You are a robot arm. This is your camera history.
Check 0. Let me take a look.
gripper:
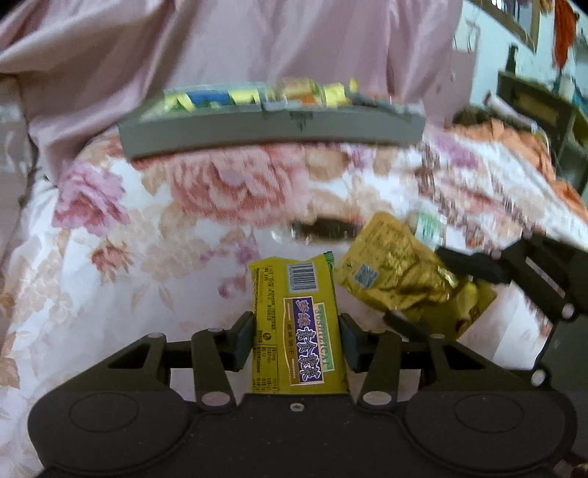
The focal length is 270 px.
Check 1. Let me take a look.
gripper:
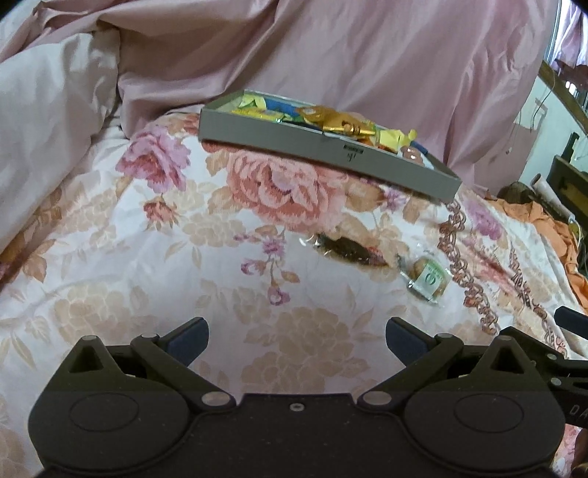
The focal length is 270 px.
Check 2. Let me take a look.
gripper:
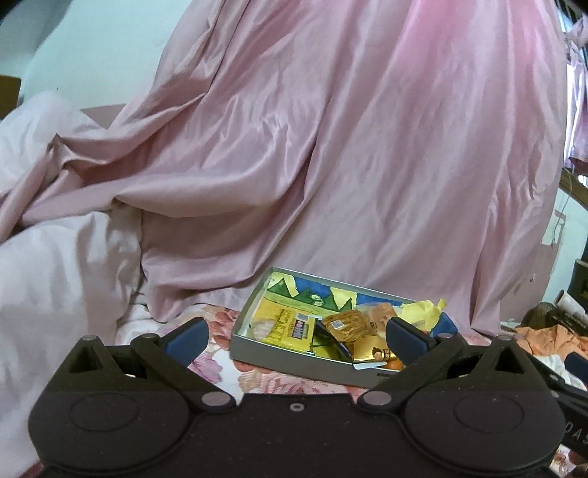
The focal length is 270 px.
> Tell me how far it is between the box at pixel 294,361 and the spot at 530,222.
696 mm
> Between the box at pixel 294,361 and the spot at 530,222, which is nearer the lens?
the box at pixel 294,361
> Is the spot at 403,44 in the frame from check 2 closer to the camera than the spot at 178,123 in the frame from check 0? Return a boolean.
false
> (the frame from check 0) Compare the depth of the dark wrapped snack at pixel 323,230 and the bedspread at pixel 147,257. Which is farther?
the dark wrapped snack
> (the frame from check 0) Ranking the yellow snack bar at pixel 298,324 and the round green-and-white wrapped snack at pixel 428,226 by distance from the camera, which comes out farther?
the round green-and-white wrapped snack
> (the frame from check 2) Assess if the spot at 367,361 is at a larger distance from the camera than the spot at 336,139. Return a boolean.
false
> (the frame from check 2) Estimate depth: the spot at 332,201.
562 mm
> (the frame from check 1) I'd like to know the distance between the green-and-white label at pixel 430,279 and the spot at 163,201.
311 mm
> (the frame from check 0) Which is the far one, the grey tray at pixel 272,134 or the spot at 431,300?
the grey tray at pixel 272,134
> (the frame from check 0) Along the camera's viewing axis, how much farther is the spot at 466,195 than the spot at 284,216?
82 mm
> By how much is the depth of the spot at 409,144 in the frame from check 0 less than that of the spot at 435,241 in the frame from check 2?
229 mm
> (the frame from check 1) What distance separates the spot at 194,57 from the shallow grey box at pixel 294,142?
256 mm
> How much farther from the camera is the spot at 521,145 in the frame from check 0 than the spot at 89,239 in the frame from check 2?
298 mm
